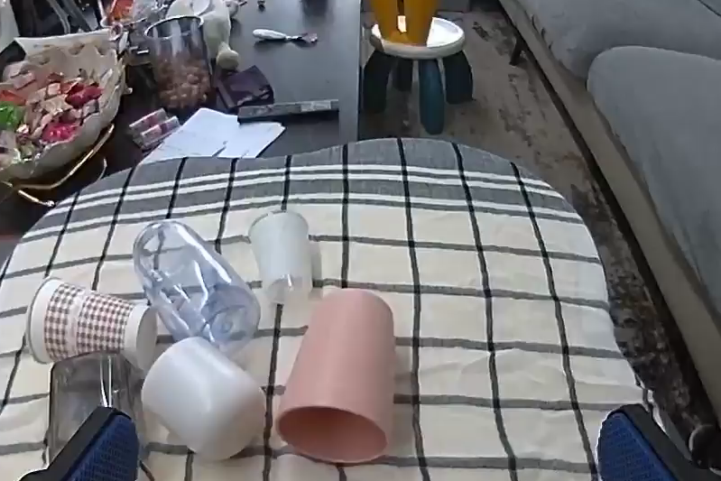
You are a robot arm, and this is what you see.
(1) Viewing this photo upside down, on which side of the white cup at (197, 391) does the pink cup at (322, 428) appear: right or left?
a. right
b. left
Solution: b.
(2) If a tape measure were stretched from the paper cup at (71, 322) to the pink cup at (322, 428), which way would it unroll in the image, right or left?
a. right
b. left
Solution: a.
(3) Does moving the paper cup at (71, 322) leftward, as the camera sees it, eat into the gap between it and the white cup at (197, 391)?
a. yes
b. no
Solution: b.
